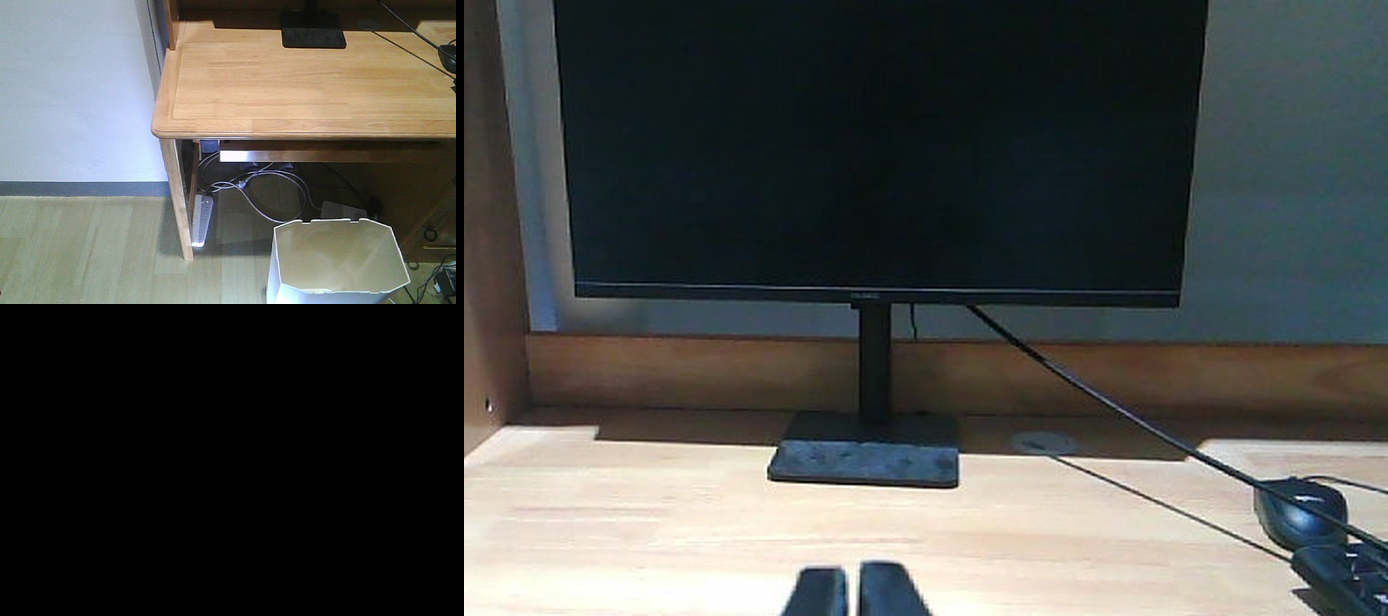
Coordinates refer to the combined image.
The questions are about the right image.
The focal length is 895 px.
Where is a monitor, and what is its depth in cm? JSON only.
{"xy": [878, 145], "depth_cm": 73.1}
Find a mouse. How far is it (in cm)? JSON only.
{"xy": [1300, 513], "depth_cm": 68.1}
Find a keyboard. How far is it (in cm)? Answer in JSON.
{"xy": [1378, 607], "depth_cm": 53.7}
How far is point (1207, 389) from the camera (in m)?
0.943
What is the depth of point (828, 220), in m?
0.751
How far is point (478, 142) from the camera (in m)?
0.825
